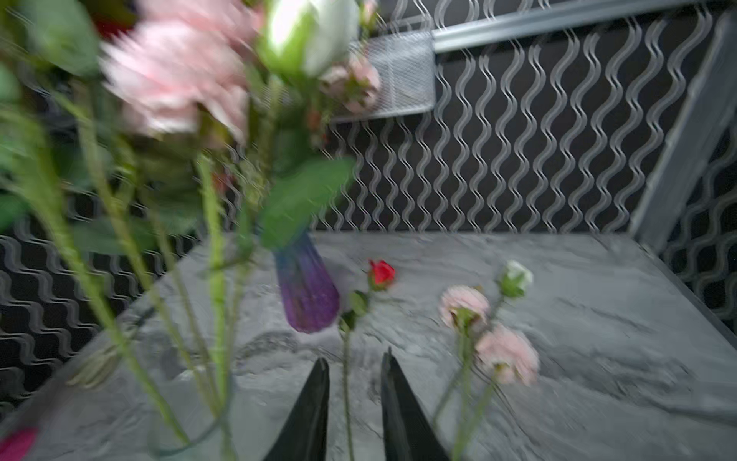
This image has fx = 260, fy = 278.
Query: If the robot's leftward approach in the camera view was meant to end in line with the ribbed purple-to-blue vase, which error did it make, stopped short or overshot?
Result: Stopped short
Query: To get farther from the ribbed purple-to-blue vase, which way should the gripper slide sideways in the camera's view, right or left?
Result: Right
